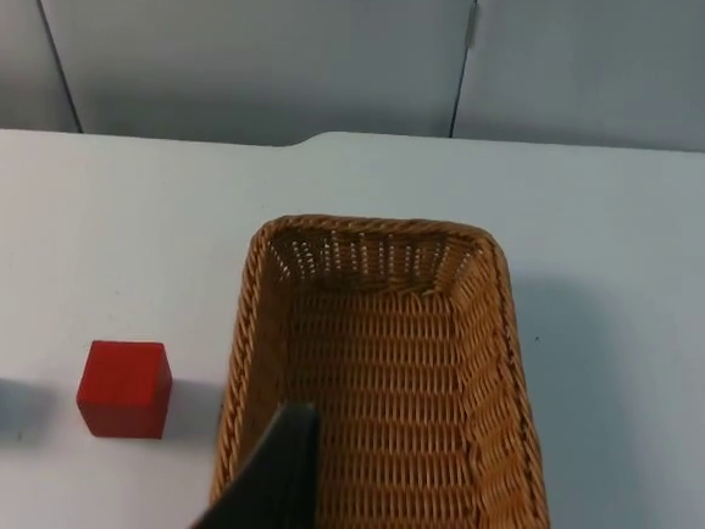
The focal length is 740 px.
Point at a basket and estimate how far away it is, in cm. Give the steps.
Pixel: (238, 358)
Edges: (228, 371), (523, 371)
Span in the image = 523 - 228 = 295 px
Physical span ~ 20.1 cm
Distance from the camera = focal length * physical span / span in the image = 740 * 20.1 / 295 = 50.4 cm
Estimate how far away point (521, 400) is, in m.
0.496
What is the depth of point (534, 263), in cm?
66.0
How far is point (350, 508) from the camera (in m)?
0.503
